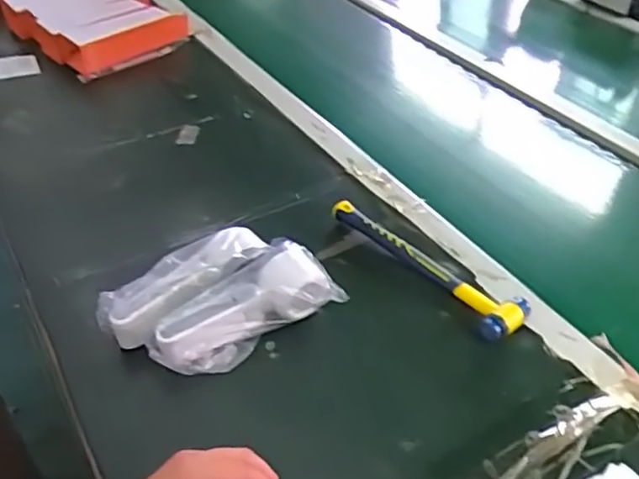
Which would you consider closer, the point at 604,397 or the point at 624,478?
the point at 624,478

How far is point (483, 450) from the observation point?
0.527 meters

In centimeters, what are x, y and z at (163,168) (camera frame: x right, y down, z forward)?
(-21.1, -9.6, 86.4)

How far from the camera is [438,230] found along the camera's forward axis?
0.739 metres

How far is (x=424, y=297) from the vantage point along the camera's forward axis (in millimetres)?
647

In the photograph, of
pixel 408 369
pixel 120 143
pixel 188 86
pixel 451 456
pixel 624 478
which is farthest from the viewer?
pixel 188 86

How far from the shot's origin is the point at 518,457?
20.38 inches

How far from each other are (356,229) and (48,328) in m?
0.342

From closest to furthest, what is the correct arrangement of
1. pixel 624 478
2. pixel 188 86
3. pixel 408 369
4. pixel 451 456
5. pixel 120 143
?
pixel 624 478
pixel 451 456
pixel 408 369
pixel 120 143
pixel 188 86

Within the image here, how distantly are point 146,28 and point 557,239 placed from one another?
0.850 m

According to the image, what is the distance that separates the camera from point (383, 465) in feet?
1.703

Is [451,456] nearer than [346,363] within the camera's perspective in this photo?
Yes

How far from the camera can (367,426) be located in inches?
21.62

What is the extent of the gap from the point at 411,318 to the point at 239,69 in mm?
583

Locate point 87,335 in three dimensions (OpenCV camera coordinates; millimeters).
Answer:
(-231, 96, 636)

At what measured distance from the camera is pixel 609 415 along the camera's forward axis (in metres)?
0.541

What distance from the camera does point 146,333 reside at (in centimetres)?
58.8

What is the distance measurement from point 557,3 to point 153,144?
893 mm

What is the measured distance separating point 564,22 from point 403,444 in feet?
3.475

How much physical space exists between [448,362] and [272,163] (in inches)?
15.15

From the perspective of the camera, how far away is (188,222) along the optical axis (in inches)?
32.05

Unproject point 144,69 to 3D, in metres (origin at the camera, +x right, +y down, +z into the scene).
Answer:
(-0.290, -0.281, 1.057)
